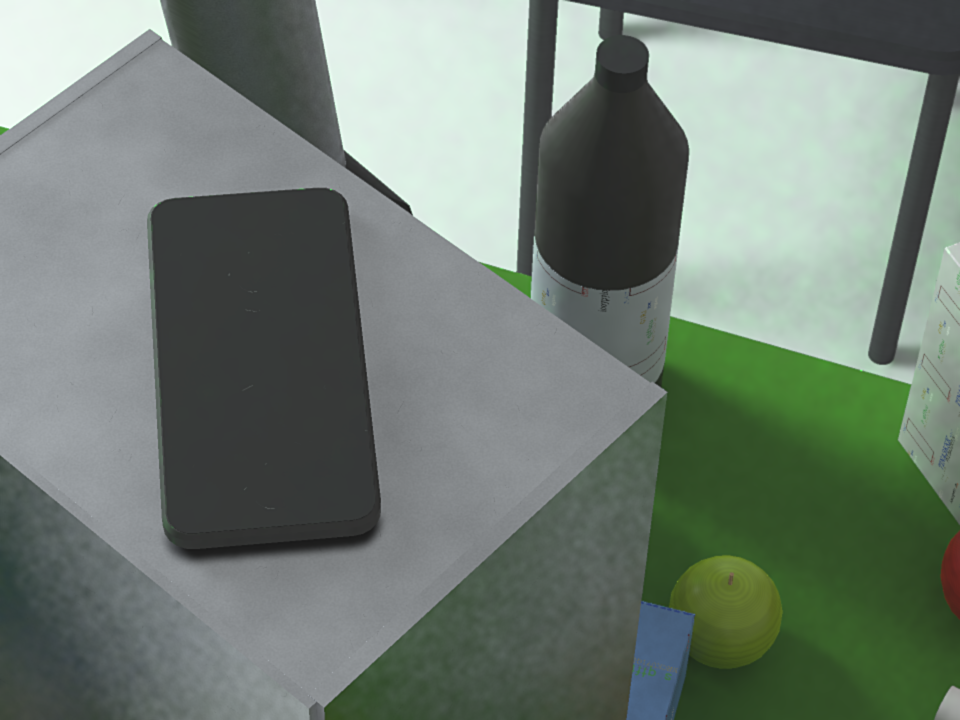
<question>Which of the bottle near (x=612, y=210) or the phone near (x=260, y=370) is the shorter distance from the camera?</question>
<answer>The phone.</answer>
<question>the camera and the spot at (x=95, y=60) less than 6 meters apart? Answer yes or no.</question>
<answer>Yes.</answer>
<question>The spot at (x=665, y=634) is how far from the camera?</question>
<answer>~1.54 meters.</answer>
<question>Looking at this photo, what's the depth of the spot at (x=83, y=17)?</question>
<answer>~3.06 meters.</answer>
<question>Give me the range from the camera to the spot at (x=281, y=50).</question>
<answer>~1.43 meters.</answer>
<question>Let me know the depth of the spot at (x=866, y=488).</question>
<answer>~1.70 meters.</answer>
